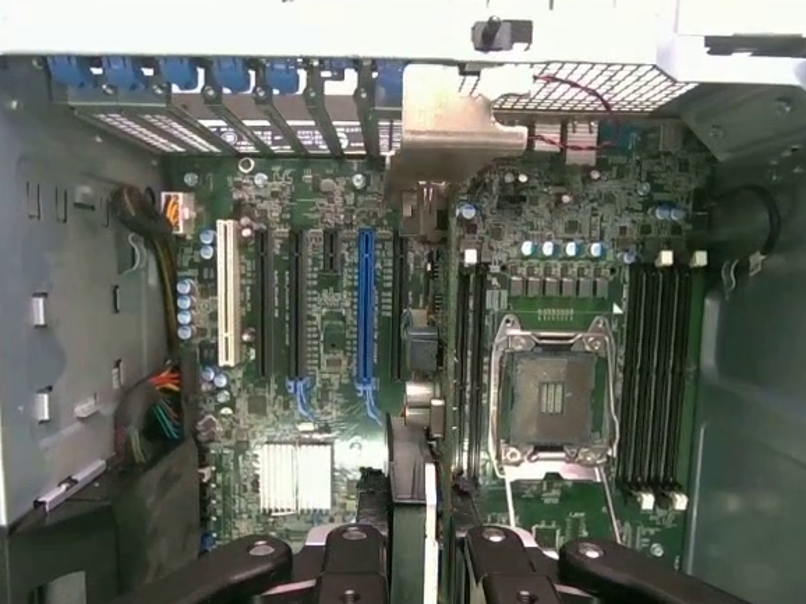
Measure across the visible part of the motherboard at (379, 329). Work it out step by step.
Actual size: about 31.7 cm
Edges: (178, 320), (696, 345)
Size in the image = sqrt((696 - 178)^2 + (345 - 320)^2) = 519 px
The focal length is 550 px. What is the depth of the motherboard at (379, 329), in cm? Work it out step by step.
Distance = focal length * actual size / size in the image = 550 * 31.7 / 519 = 33.6 cm
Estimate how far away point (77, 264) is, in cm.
24.2
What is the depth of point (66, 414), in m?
0.23
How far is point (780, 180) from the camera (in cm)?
26.9
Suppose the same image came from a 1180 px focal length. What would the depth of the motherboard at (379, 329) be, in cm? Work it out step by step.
Distance = focal length * actual size / size in the image = 1180 * 31.7 / 519 = 72.1 cm
